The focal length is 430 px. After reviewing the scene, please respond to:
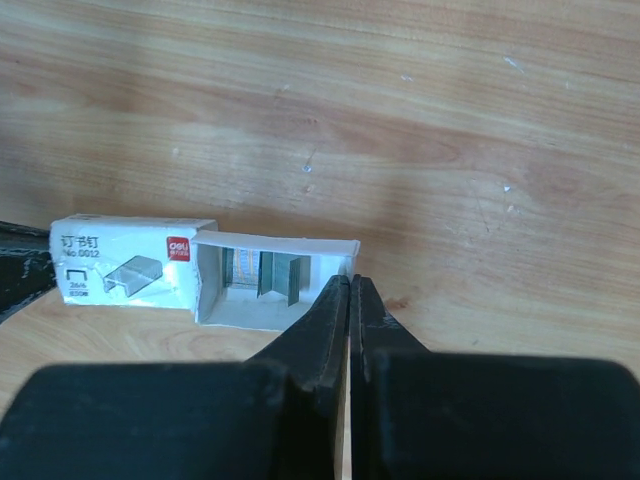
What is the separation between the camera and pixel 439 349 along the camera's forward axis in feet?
0.535

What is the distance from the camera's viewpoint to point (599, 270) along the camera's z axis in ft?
0.474

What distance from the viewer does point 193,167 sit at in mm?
157

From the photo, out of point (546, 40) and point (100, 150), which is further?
point (100, 150)

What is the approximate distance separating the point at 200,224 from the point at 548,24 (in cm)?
12.9

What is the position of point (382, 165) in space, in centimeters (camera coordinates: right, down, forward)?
(2.2, -2.6, 14.7)

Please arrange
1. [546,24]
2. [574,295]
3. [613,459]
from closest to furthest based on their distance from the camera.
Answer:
[613,459], [546,24], [574,295]

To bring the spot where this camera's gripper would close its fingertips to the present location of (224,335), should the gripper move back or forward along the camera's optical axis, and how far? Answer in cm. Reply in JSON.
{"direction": "forward", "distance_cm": 2.5}

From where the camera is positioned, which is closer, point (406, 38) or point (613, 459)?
point (613, 459)

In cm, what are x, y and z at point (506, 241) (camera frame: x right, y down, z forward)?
(6.6, 0.1, 14.7)

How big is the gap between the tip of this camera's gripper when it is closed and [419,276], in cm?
3.3

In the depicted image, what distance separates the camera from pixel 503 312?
0.154 meters

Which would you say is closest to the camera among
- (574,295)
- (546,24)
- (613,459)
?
(613,459)

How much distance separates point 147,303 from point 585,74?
164mm

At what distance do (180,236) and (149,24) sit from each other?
0.235 feet

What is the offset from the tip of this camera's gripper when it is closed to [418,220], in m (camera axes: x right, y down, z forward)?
(0.031, -0.024, 0.000)

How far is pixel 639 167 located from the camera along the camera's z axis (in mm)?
133

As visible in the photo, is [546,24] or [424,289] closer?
[546,24]

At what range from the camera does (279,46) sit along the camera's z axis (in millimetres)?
141

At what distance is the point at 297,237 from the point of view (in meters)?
0.158

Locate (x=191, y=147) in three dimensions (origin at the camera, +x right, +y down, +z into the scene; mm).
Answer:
(-45, -33, 155)

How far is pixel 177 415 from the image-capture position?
3.2 cm

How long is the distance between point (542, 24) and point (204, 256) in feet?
0.427

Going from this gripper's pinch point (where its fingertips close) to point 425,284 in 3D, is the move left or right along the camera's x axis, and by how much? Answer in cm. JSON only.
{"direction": "right", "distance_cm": 3.5}

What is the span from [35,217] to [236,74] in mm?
98

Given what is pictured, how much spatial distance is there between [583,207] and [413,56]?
7.7cm

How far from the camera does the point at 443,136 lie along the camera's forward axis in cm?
14.1
